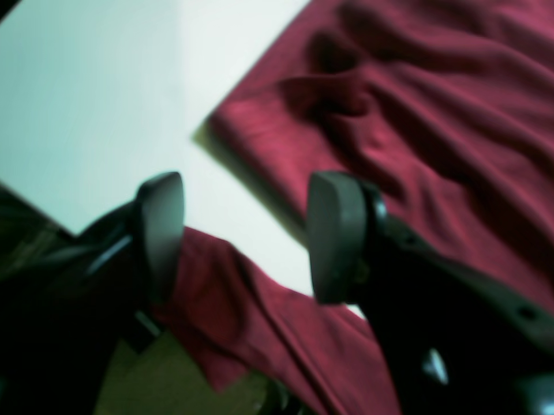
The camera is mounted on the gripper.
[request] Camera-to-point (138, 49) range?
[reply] 17.5 cm.
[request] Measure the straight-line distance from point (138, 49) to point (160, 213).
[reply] 13.2 cm.
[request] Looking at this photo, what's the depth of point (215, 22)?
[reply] 18.5 cm.
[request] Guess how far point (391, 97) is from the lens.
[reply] 18.2 cm.
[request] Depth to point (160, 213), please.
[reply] 9.3 cm.
